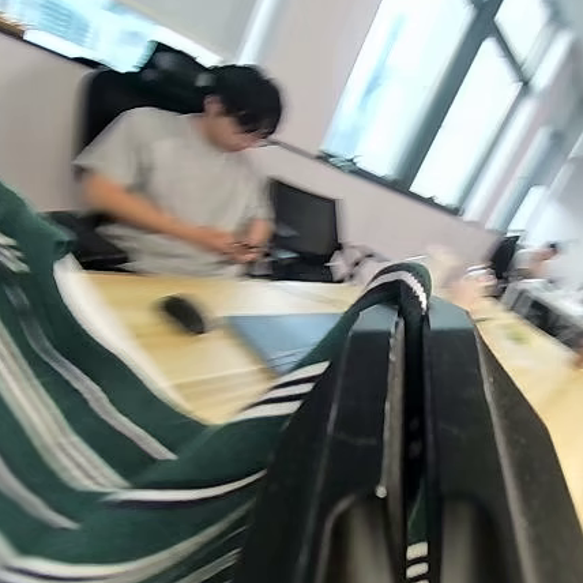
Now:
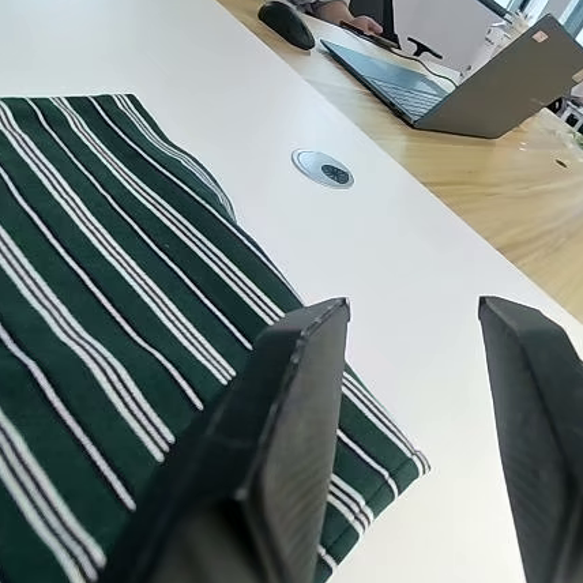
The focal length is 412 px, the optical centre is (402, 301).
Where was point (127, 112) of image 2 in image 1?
out of view
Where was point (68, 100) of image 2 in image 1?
out of view
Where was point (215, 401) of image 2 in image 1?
on the gripper
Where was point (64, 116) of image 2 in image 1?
out of view
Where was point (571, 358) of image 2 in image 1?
on the gripper
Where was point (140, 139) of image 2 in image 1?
out of view
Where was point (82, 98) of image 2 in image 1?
out of view
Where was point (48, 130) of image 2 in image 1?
out of view
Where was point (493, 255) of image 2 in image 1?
out of view
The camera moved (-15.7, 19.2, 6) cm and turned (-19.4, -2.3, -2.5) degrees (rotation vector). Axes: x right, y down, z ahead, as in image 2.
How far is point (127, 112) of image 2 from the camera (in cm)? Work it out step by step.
Match in image 1: out of view, so can't triangulate
Depth ≈ 28.7 cm
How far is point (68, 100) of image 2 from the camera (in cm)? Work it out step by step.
Match in image 1: out of view, so can't triangulate
Depth ≈ 26.7 cm
